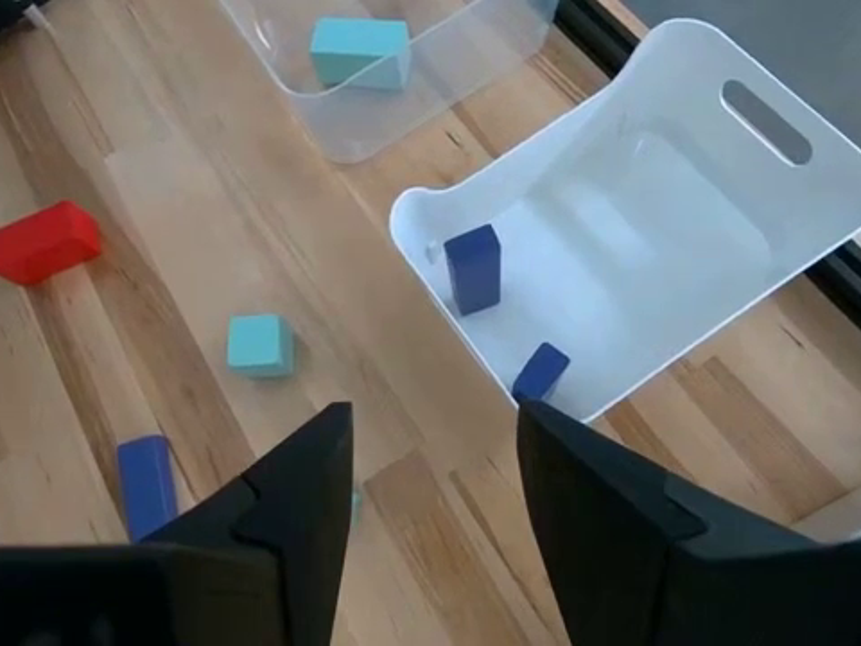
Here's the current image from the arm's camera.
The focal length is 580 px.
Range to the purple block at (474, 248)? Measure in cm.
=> 27.4 cm
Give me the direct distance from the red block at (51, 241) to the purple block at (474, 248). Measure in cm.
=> 27.6 cm
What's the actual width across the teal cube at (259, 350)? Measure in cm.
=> 3.6 cm
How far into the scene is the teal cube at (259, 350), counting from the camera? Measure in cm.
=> 32.8 cm
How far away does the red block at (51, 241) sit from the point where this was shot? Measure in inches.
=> 14.6 in
